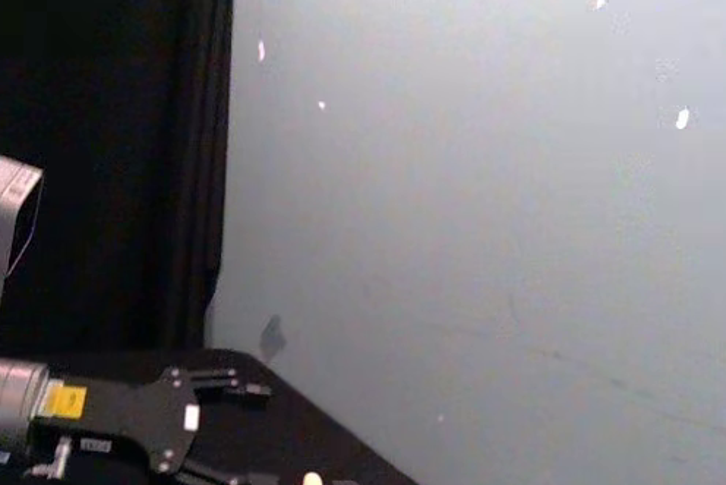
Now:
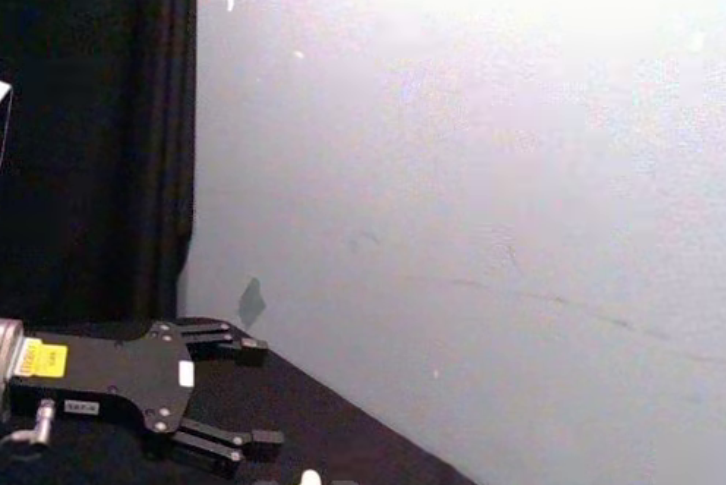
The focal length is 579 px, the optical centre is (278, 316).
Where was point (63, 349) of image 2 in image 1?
[82, 391]
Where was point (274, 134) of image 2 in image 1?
[297, 179]
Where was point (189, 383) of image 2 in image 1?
[193, 426]
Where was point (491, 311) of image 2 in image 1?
[493, 362]
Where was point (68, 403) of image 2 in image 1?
[84, 441]
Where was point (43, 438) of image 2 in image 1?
[59, 473]
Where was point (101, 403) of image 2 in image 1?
[113, 442]
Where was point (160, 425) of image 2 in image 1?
[163, 466]
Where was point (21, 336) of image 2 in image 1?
[46, 378]
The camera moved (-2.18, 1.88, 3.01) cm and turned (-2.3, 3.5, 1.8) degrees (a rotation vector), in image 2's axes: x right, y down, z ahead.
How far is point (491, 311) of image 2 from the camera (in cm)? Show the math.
In image 1: (493, 362)
Lens distortion: small
Without the rotation = (493, 362) rotated by (2.3, -3.5, -1.8) degrees = (454, 332)
Shift in x = 454 - 491 = -37 px
Pixels from centre = 454 - 278 = 176 px
Depth = (focal length * move right - pixels from centre * move ahead) / shift = (579 * (-2.18) - 176 * 3.01) / (-37) = (-1262.22 - 529.76) / (-37) = -1791.98 / (-37) = 48.4 cm
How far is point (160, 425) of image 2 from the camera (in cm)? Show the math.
In image 1: (163, 466)
Lens distortion: small
Without the rotation = (163, 466) rotated by (2.3, -3.5, -1.8) degrees = (132, 447)
Shift in x = 132 - 160 = -28 px
Pixels from centre = 132 - 278 = -146 px
Depth = (focal length * move right - pixels from centre * move ahead) / shift = (579 * (-2.18) - (-146) * 3.01) / (-28) = (-1262.22 - (-439.46)) / (-28) = -822.76 / (-28) = 29.4 cm
